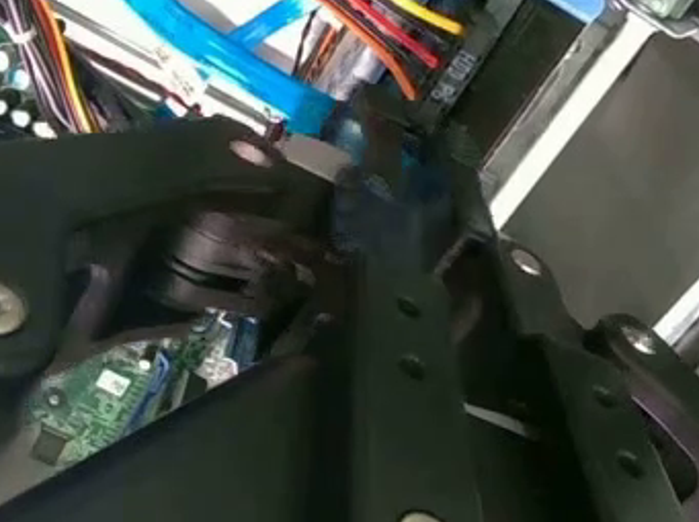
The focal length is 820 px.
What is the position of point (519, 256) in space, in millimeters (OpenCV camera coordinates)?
(27, -1, 130)

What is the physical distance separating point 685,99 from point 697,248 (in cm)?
7.7

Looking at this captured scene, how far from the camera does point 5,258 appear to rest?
7.6 centimetres

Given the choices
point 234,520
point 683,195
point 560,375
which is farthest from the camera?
point 683,195

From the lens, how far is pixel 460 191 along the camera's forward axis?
0.457 ft

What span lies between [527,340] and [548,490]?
23 millimetres

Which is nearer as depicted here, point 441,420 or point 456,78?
point 441,420

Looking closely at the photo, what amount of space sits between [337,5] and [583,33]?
47 mm

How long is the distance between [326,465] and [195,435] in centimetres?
1.2

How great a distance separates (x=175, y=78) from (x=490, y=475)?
0.20m

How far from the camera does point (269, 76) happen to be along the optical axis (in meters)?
0.15

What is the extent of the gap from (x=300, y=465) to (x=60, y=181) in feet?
0.13

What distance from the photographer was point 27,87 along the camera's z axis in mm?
297

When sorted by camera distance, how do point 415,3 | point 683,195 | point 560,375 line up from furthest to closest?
1. point 683,195
2. point 415,3
3. point 560,375

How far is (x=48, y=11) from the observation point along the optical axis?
0.24 meters

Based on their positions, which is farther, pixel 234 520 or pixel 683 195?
pixel 683 195

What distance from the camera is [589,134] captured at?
29.6cm

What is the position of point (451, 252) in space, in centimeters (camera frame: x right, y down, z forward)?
(1.7, -0.1, 13.1)

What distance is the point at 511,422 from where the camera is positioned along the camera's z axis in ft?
0.32

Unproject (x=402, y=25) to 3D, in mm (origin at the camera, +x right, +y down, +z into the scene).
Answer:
(10, -44, 148)

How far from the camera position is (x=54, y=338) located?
0.07m

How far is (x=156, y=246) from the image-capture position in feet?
0.34

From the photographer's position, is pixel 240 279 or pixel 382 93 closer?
pixel 240 279
